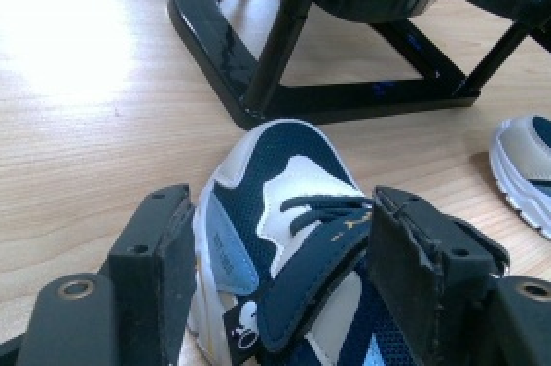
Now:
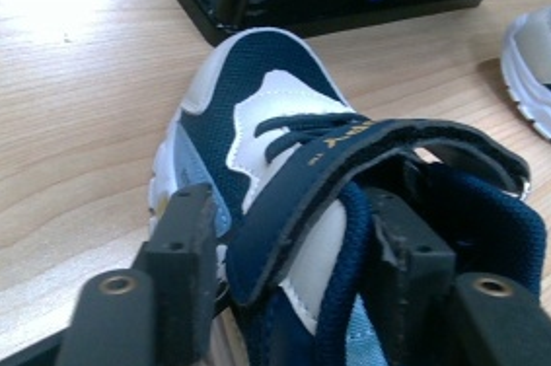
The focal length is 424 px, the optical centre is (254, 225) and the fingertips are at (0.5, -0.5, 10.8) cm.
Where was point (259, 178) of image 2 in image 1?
[284, 246]
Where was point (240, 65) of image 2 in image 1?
[268, 149]
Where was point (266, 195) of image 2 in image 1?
[293, 263]
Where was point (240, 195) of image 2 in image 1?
[268, 260]
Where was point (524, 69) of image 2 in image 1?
[510, 165]
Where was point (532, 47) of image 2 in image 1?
[515, 147]
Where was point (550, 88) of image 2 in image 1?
[533, 183]
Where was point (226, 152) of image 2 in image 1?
[256, 223]
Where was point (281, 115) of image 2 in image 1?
[303, 195]
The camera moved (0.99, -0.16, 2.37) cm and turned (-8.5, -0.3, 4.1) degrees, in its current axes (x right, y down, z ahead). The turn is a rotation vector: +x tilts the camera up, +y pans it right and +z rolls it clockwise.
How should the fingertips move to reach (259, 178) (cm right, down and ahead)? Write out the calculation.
In image 1: (284, 246)
Lens distortion: small
With the camera's turn undone = (284, 246) rotated by (8.5, 0.3, -4.1) degrees = (286, 181)
Shift in x = 286 - 259 = 27 px
Pixels from centre = 286 - 254 = 32 px
Depth = (focal length · move right - pixels from centre · move ahead) / shift = (424 · 0.99 - 32 · 2.37) / 27 = (419.76 - 75.84) / 27 = 343.92 / 27 = 12.7 cm
Right of the camera = (x - centre x) · depth / focal length = (259 - 254) · 12.7 / 424 = 0.1 cm
Down from the camera = (y - centre y) · depth / focal length = (178 - 225) · 12.7 / 424 = -1.4 cm
Offset = (right, down, depth) - fingertips = (0.1, -1.4, 12.7) - (0.5, -0.5, 10.8) = (-0.4, -0.9, 1.9) cm
Between the fingers? no
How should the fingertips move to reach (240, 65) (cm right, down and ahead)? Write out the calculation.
In image 1: (268, 149)
Lens distortion: small
With the camera's turn undone = (268, 149) rotated by (8.5, 0.3, -4.1) degrees = (263, 81)
Shift in x = 263 - 240 = 23 px
Pixels from centre = 263 - 254 = 9 px
Depth = (focal length · move right - pixels from centre · move ahead) / shift = (424 · 0.99 - 9 · 2.37) / 23 = (419.76 - 21.33) / 23 = 398.43 / 23 = 17.3 cm
Right of the camera = (x - centre x) · depth / focal length = (240 - 254) · 17.3 / 424 = -0.6 cm
Down from the camera = (y - centre y) · depth / focal length = (65 - 225) · 17.3 / 424 = -6.5 cm
Offset = (right, down, depth) - fingertips = (-0.6, -6.5, 17.3) - (0.5, -0.5, 10.8) = (-1.1, -6.0, 6.5) cm
Between the fingers? no
